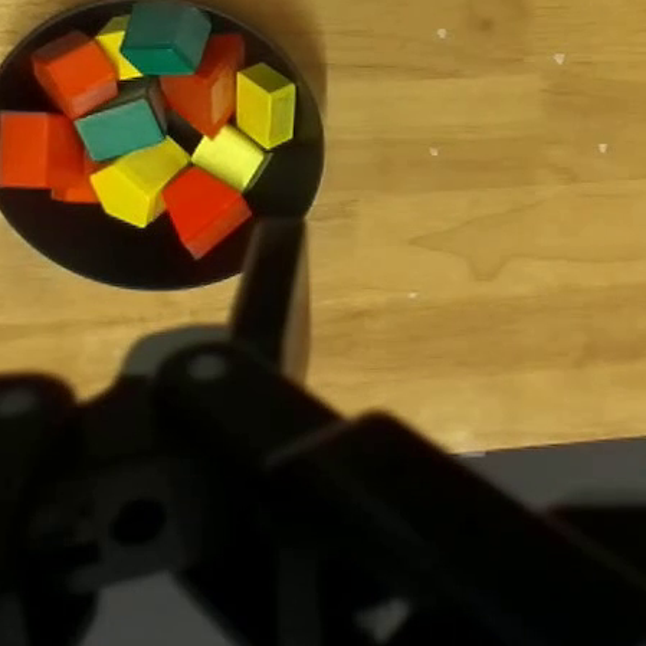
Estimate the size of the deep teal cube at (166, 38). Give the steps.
True size ≈ 3.9 cm
Opposite edges: (127, 27), (202, 50)
Size in the image = √((202 − 127)² + (50 − 27)²) = 78 px
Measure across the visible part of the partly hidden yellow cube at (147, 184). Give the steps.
True size ≈ 5.2 cm
Opposite edges: (103, 207), (188, 164)
Size in the image = √((188 − 103)² + (207 − 164)²) = 95 px
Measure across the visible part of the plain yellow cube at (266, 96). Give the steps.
True size ≈ 4.4 cm
Opposite edges: (266, 64), (266, 147)
Size in the image = 147 − 64 = 83 px
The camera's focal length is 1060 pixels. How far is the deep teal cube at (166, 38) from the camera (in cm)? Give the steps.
Distance = focal length × true size / size in the image = 1060 × 3.9 / 78 = 53.0 cm
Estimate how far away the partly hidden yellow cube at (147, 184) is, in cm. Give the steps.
Distance = focal length × true size / size in the image = 1060 × 5.2 / 95 = 58.0 cm
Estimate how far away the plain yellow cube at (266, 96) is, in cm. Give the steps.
Distance = focal length × true size / size in the image = 1060 × 4.4 / 83 = 56.2 cm
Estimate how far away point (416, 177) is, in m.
0.641
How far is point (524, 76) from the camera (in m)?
0.616
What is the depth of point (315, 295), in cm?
67.5
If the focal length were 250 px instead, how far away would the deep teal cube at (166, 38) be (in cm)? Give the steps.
Distance = focal length × true size / size in the image = 250 × 3.9 / 78 = 12.5 cm
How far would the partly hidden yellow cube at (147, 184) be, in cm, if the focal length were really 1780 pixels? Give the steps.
Distance = focal length × true size / size in the image = 1780 × 5.2 / 95 = 97.4 cm
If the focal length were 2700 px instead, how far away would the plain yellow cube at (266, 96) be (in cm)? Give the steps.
Distance = focal length × true size / size in the image = 2700 × 4.4 / 83 = 143.1 cm
